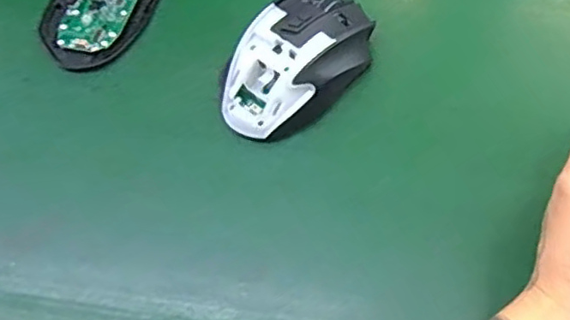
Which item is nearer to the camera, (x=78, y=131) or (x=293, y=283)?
(x=293, y=283)

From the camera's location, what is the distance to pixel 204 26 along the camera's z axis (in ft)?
1.479

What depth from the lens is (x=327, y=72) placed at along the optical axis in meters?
0.385

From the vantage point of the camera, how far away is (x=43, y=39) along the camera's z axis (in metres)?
0.454

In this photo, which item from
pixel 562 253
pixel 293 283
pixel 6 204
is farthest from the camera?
pixel 6 204

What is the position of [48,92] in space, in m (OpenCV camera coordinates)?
(-0.157, -0.047, 0.441)

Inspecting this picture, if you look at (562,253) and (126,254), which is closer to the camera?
(562,253)

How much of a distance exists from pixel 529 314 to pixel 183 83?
27.5 cm

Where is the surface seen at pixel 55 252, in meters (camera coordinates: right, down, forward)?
(-0.133, 0.054, 0.391)

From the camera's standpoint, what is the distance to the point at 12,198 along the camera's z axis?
41.1 cm

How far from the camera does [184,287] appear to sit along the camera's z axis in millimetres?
368

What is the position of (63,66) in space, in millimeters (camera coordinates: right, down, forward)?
(-150, -66, 446)

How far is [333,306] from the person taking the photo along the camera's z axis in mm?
349

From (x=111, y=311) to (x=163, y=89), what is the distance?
0.149 metres

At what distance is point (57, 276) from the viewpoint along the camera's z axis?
15.14 inches

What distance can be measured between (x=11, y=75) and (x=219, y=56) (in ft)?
0.459

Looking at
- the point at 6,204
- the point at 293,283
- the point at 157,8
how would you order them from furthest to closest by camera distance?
the point at 157,8
the point at 6,204
the point at 293,283

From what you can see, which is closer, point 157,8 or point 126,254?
point 126,254

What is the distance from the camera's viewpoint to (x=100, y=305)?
37.2 centimetres

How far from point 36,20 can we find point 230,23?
13.7cm

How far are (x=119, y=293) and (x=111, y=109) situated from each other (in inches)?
5.01

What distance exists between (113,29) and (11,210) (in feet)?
0.448

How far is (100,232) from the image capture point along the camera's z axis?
395 millimetres
